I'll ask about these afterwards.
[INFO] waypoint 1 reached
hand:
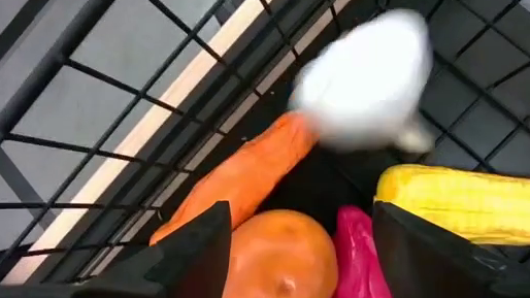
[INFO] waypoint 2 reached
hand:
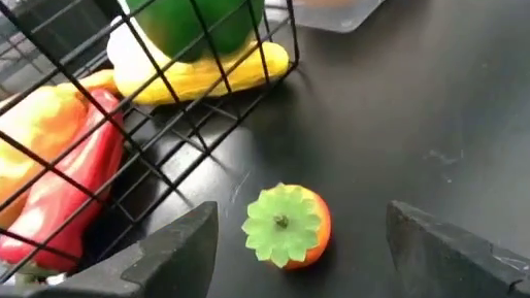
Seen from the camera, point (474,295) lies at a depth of 6.4 cm.
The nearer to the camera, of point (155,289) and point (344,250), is point (155,289).
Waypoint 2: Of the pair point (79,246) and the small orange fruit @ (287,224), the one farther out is point (79,246).
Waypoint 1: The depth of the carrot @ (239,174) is 16.8 cm.
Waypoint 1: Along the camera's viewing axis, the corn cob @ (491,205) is 14.1 cm out.
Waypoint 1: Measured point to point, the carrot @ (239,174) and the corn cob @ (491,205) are 11.5 cm apart.
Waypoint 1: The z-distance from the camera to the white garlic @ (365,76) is 14.6 cm.
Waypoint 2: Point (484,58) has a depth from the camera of 17.5 cm.
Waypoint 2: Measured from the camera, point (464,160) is 14.3 cm away.
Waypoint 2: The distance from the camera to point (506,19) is 18.8 cm.
